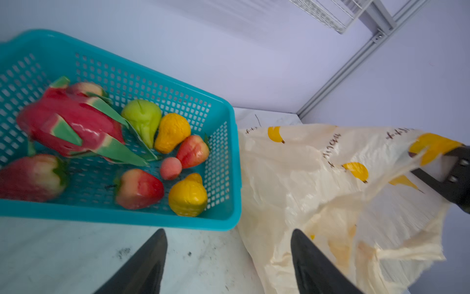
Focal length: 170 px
Would the dragon fruit at pixel (71, 127) have to move leftward in the image to sit directly above or below the green pear at pixel (144, 122)? Format: JSON
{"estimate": "no"}
If a person looks straight into the lens, is the dragon fruit at pixel (71, 127) on their right side relative to the orange pear at pixel (171, 132)? Format: JSON
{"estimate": "yes"}
In the camera's view, which way, left or right, should the green pear at pixel (144, 122) be pushed to move it away from the gripper? Format: JSON
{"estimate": "left"}
